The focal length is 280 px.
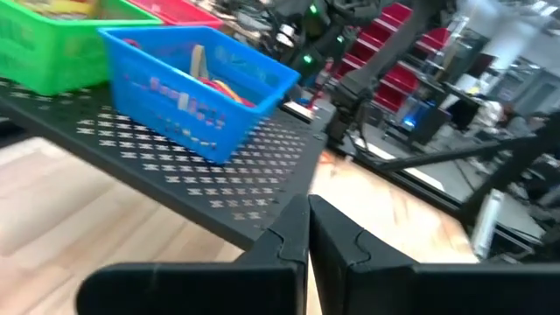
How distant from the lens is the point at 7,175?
28.0cm

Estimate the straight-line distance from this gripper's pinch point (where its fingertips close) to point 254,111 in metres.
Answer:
0.08

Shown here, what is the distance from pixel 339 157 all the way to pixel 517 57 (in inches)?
163.83

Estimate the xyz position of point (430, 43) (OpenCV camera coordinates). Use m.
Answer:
(2.005, -1.577, 3.790)

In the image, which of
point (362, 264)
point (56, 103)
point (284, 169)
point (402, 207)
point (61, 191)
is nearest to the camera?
point (362, 264)

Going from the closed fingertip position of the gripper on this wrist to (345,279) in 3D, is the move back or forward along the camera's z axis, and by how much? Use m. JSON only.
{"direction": "back", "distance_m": 0.049}

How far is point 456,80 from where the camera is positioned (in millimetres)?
3690

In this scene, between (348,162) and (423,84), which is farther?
(423,84)

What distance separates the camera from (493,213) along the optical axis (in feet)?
1.99

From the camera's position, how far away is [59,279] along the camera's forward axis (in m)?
0.23

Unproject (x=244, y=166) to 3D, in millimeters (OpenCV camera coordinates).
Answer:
(-30, 5, 224)

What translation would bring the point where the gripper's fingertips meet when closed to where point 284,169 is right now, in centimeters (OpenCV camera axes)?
(-0.8, -1.1, 13.8)

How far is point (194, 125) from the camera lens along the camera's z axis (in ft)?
0.63

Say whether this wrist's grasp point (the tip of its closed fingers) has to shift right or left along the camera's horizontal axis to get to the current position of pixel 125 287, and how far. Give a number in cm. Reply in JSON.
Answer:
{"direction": "left", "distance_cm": 2.9}

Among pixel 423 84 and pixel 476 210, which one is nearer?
pixel 476 210

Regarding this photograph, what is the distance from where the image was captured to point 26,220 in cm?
25.4

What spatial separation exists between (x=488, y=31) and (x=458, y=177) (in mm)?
1879

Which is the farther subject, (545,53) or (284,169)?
(545,53)

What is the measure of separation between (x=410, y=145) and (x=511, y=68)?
4.941 ft

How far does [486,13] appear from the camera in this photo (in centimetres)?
346.1

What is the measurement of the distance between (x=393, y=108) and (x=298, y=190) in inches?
162.43

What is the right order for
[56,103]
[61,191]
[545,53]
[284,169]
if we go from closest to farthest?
[56,103] < [284,169] < [61,191] < [545,53]

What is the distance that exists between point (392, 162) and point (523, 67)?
410.6 centimetres

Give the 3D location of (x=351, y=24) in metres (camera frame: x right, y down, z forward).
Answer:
(0.111, -0.218, 0.453)

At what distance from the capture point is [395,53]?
598 mm

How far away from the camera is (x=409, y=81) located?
381.6 cm

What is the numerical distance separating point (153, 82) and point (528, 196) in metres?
5.31
